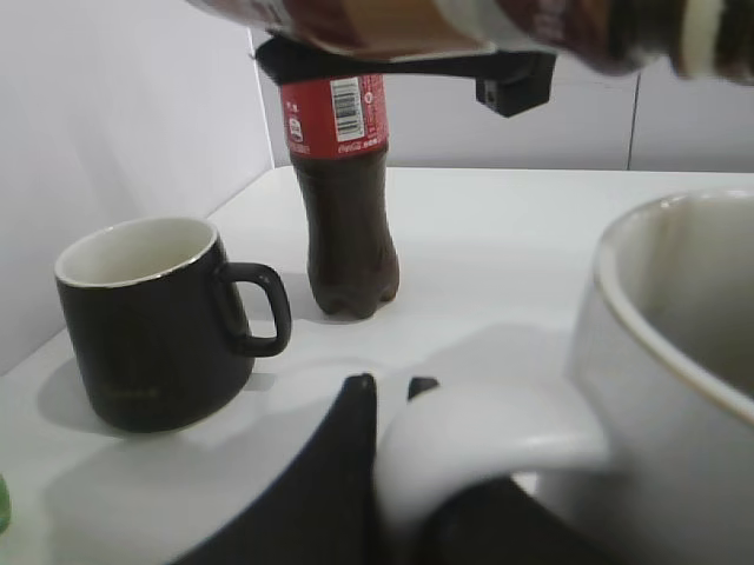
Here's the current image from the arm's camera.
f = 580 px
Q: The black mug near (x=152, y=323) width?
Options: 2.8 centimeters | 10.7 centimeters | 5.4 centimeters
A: 10.7 centimeters
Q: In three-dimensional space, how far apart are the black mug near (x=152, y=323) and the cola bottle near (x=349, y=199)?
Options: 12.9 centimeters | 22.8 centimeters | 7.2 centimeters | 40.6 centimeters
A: 12.9 centimeters
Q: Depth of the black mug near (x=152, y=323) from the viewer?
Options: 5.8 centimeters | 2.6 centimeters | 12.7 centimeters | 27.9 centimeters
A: 27.9 centimeters
